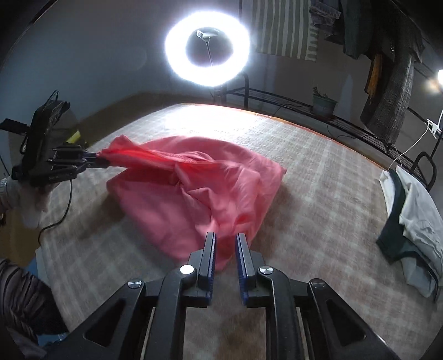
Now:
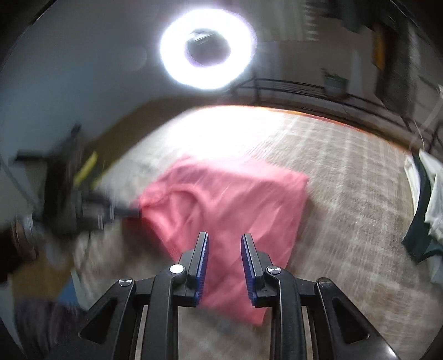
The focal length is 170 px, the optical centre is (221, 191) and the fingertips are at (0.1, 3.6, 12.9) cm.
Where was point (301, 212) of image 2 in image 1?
[275, 200]
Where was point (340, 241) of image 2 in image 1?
[314, 232]
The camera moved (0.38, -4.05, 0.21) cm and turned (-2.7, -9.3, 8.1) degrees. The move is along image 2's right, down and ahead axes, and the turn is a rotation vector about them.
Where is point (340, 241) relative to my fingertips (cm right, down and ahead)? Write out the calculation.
Match in image 1: (314, 232)
Lens distortion: too large to triangulate
Estimated depth ~ 17.6 cm
Right of the camera ~ 15.8 cm
Down from the camera ~ 6.7 cm
Offset = (right, down, depth) - fingertips = (15.8, 6.7, 17.6) - (0.1, 3.6, 12.9) = (15.7, 3.1, 4.7) cm
Between the fingers? no
